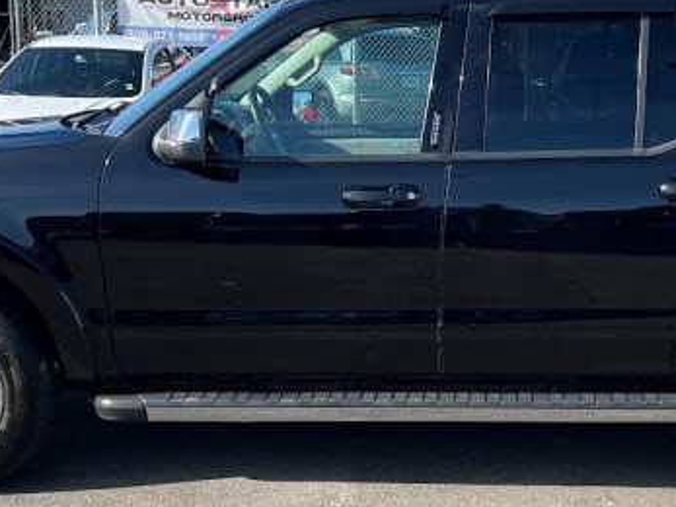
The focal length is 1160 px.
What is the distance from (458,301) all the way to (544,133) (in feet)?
2.22

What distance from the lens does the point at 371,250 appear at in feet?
13.5

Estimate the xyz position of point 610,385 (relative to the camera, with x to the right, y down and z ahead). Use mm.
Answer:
(1012, 489, 4232)

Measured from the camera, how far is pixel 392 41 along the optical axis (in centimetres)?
431

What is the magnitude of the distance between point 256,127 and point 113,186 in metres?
0.54

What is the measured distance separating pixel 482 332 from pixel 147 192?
1.29m

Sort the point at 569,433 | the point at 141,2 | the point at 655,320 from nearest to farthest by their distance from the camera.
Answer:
the point at 655,320
the point at 569,433
the point at 141,2

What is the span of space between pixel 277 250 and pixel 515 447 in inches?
55.7

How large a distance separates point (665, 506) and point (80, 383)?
2.23m

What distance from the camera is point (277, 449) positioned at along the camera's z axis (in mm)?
4902

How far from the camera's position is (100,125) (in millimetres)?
4528

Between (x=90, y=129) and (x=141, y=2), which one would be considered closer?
(x=90, y=129)

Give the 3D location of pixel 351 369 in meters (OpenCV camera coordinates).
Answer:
(0.05, 0.43, 4.28)

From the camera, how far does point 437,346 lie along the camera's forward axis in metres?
4.20

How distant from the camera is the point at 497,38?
4190 mm

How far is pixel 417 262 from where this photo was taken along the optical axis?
13.5 ft

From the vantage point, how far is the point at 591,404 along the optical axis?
13.5 ft

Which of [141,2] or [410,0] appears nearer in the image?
[410,0]

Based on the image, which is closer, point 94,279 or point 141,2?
point 94,279

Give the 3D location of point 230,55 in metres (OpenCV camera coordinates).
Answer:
(-0.38, -0.71, 4.29)

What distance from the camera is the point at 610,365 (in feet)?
13.7

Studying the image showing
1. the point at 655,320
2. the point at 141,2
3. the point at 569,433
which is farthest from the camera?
the point at 141,2

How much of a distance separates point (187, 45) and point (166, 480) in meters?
11.4
